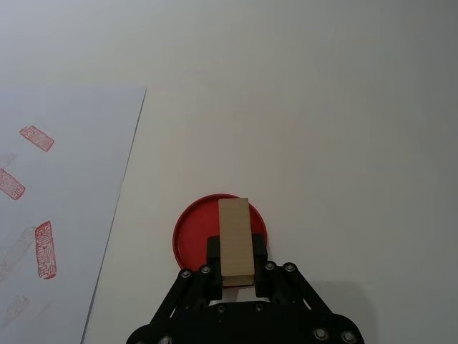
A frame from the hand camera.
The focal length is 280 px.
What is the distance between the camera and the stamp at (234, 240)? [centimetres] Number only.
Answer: 15.6
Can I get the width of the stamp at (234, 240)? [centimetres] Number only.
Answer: 1.8
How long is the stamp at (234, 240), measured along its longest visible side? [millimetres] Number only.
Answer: 48
